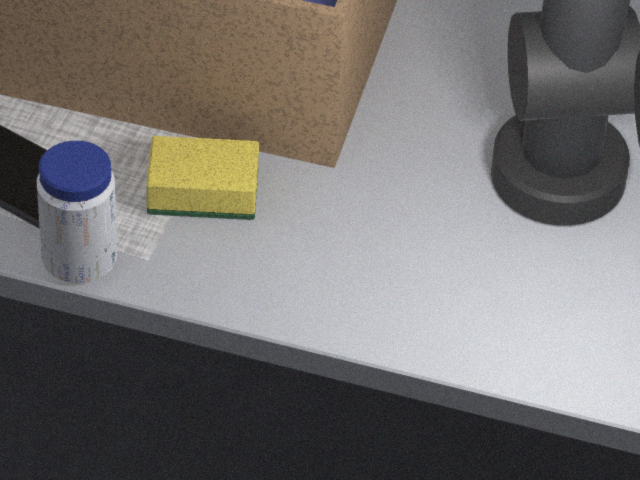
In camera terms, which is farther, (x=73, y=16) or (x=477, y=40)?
(x=477, y=40)

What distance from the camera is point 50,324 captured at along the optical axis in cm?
312.0

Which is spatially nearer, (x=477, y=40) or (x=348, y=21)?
(x=348, y=21)

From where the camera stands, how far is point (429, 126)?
220.3 centimetres

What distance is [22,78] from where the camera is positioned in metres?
2.19

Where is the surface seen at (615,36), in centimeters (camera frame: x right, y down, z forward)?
(22.7, -15.7, 200.9)

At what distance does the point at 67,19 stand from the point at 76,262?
212 mm

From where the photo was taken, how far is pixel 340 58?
6.802ft

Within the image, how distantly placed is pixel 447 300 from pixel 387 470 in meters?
0.94

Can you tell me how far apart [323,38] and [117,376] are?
1.08m

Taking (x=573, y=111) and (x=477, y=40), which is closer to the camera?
(x=573, y=111)

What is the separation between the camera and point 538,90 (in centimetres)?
202.9

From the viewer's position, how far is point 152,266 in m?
2.09

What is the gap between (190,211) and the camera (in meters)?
2.12

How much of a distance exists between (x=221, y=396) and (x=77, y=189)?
1.09 metres

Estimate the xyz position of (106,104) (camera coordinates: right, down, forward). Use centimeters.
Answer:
(-17.9, -11.3, 218.4)

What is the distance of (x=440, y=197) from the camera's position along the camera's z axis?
7.048 ft
